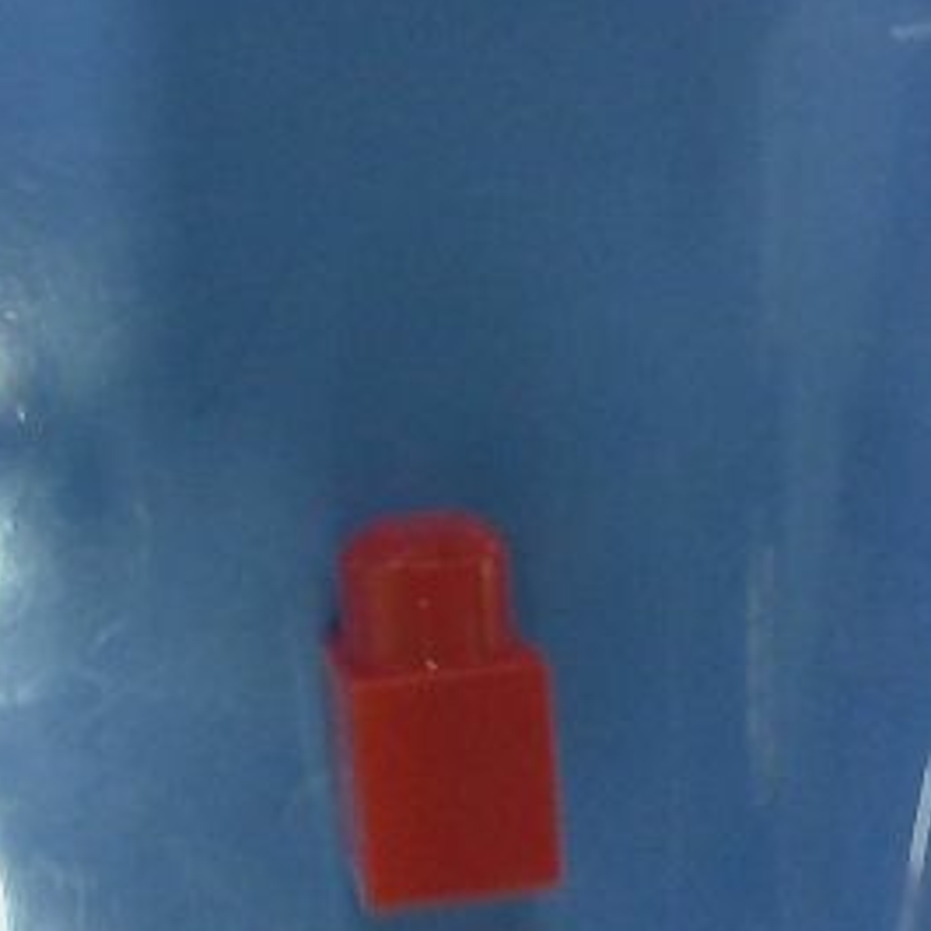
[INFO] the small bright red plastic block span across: 3.3 centimeters
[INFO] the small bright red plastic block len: 6.3 centimeters
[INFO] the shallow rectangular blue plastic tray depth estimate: 26.9 centimeters
